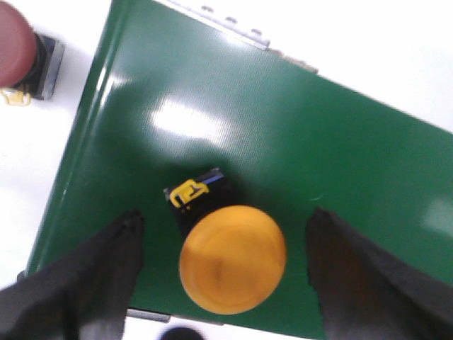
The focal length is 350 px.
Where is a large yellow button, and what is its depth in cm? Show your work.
Pixel: (233, 253)
Edges: (192, 299), (272, 219)
Apparent size = √((272 − 192)² + (299 − 219)²) = 113 px
Physical size ≈ 4.5 cm
Depth = focal length × physical size ÷ apparent size = 350 × 4.5 ÷ 113 = 13.9 cm
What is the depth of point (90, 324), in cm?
8.1
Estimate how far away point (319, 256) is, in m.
0.117
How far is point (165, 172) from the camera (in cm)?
18.0
